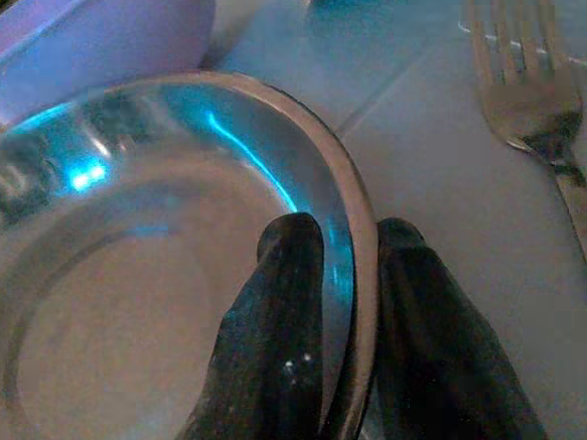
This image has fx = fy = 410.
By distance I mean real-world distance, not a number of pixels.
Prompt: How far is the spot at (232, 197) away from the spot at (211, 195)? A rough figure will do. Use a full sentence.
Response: distance from the spot at (232, 197) to the spot at (211, 195) is roughly 1 cm

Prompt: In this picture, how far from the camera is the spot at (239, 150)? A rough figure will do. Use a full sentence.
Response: From the look of it, the spot at (239, 150) is 14 cm from the camera.

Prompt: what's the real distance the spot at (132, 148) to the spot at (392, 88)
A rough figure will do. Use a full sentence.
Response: The Euclidean distance from the spot at (132, 148) to the spot at (392, 88) measures 11 cm.

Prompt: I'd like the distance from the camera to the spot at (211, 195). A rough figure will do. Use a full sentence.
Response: Along the camera's viewing axis, the spot at (211, 195) is 15 cm out.

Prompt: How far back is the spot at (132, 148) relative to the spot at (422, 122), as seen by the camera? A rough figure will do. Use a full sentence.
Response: The spot at (132, 148) is farther from the camera than the spot at (422, 122) by 3 cm.

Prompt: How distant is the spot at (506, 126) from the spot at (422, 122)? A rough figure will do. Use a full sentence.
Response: Taking depth into account, the spot at (422, 122) and the spot at (506, 126) are 3 cm apart.

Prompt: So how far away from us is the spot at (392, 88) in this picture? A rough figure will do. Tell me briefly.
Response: The spot at (392, 88) is at a depth of 16 cm.

